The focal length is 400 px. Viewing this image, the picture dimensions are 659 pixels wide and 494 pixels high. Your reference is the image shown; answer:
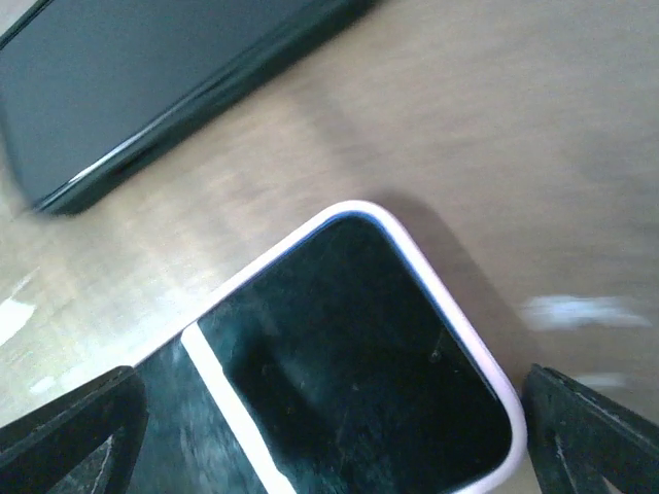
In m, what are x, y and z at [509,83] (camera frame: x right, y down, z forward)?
(0.047, -0.042, 0.104)

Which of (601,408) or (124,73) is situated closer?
(601,408)

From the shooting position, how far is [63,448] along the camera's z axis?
0.217 feet

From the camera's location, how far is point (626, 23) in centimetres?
9.6

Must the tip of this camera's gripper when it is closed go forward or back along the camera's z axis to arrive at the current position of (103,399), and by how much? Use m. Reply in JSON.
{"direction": "back", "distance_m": 0.018}

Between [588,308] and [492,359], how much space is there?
0.03 meters

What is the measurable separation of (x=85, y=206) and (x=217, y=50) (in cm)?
7.7

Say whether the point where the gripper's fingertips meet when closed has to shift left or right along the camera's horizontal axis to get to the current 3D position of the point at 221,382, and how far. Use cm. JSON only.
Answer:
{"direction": "left", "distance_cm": 3.3}

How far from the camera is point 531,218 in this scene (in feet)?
0.33

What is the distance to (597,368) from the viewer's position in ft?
0.31

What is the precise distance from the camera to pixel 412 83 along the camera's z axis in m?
0.11

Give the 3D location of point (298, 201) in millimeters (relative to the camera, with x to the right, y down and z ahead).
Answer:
(-9, -14, 121)

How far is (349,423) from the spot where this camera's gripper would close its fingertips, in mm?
17

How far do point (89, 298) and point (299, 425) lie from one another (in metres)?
0.09

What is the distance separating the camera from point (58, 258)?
15.2 cm

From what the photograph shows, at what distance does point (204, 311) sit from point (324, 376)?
0.141ft

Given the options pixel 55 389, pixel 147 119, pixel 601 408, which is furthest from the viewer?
pixel 55 389

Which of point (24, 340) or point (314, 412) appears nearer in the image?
point (314, 412)

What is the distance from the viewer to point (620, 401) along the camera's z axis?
0.09m

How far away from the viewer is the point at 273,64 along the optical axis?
123mm

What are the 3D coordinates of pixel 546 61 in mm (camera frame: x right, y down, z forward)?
(56, -47, 101)

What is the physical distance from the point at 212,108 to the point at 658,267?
129 millimetres

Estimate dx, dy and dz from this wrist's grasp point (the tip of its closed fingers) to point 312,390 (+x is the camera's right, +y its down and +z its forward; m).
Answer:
(-0.006, 0.005, 0.014)

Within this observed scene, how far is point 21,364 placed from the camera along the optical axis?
156 millimetres

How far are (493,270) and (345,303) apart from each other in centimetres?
3.9

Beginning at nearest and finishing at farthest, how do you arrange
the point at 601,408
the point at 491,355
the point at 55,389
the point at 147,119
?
the point at 601,408, the point at 491,355, the point at 147,119, the point at 55,389

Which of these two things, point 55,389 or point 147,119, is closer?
point 147,119
